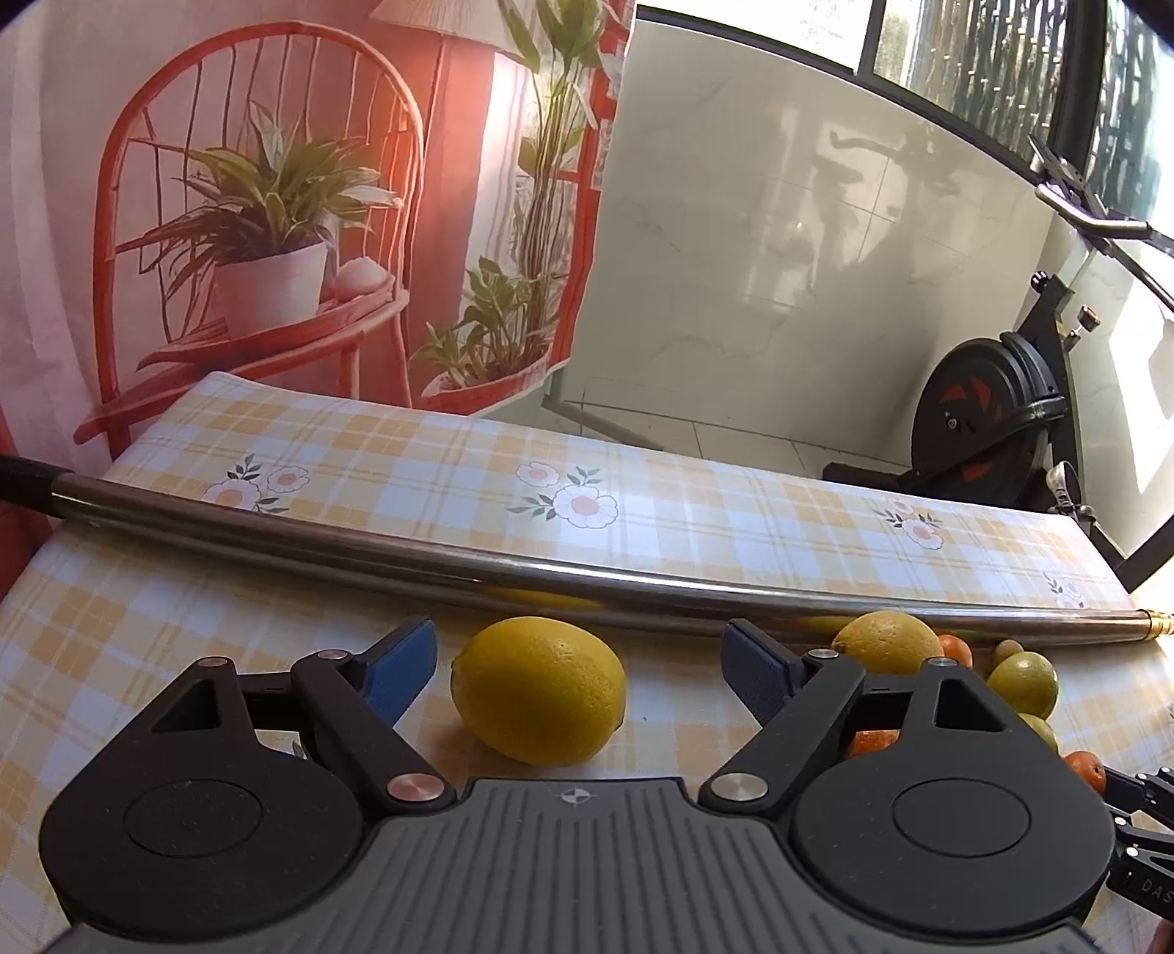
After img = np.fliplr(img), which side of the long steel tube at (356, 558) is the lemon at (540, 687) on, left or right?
Left
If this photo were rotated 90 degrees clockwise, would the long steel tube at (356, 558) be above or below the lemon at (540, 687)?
Above
